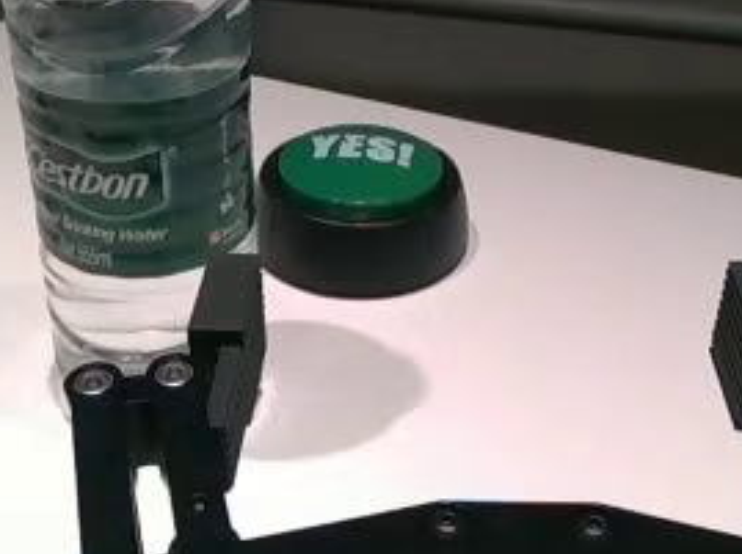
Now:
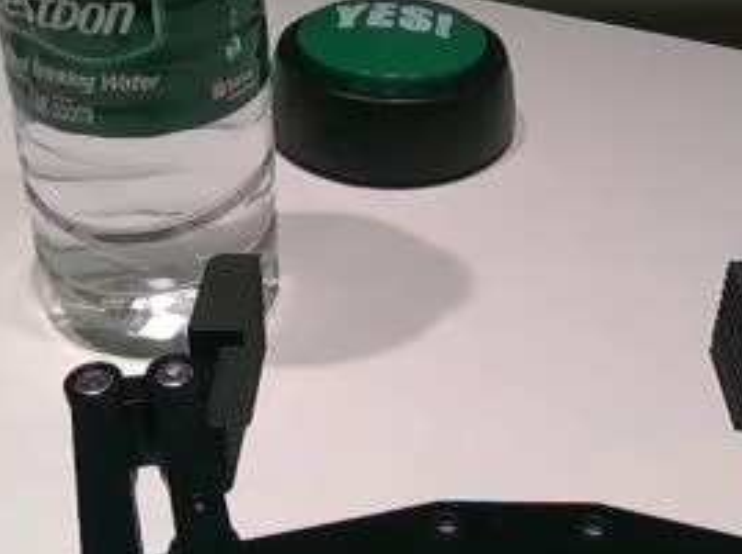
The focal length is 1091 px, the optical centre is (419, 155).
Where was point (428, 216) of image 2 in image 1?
[393, 323]
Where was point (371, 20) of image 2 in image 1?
[342, 151]
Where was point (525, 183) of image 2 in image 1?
[483, 288]
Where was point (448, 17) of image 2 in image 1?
[409, 147]
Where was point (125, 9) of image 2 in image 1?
[140, 179]
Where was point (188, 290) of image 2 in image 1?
hidden
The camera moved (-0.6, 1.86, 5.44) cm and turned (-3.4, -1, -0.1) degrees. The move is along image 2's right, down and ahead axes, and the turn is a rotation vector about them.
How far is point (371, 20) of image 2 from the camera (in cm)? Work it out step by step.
Match in image 1: (342, 151)
Lens distortion: small
Without the rotation = (342, 151) rotated by (3.4, 1, 0.1) degrees = (361, 86)
Parallax in y = 86 - 20 = 66 px
Pixels from centre = 86 - 155 = -69 px
Depth = (focal length · move down - pixels from centre · move ahead) / parallax = (1091 · 1.86 - (-69) · 5.44) / 66 = (2029.26 - (-375.36)) / 66 = 2404.62 / 66 = 36.4 cm
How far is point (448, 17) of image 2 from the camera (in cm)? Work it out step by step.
Match in image 1: (409, 147)
Lens distortion: small
Without the rotation = (409, 147) rotated by (3.4, 1, 0.1) degrees = (428, 82)
Parallax in y = 82 - 17 = 65 px
Pixels from centre = 82 - 155 = -73 px
Depth = (focal length · move down - pixels from centre · move ahead) / parallax = (1091 · 1.86 - (-73) · 5.44) / 65 = (2029.26 - (-397.12)) / 65 = 2426.38 / 65 = 37.3 cm
